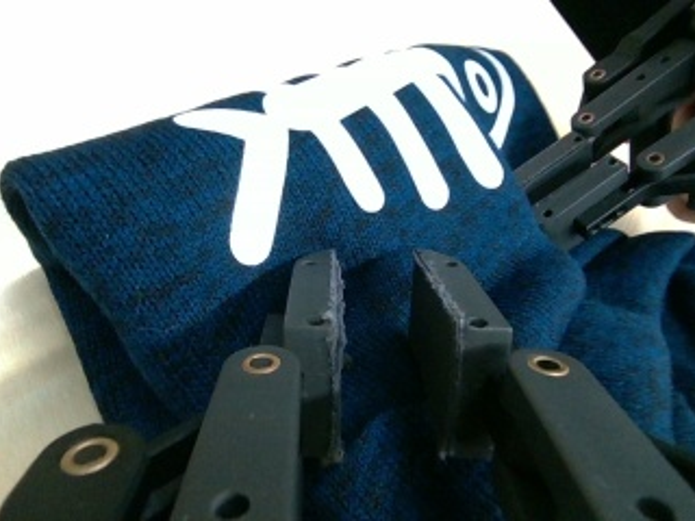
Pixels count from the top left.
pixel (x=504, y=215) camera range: 14.1 cm
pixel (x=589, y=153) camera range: 17.2 cm
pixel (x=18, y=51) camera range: 12.2 cm
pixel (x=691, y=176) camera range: 14.9 cm
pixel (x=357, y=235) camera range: 10.8 cm
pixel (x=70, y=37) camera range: 13.2 cm
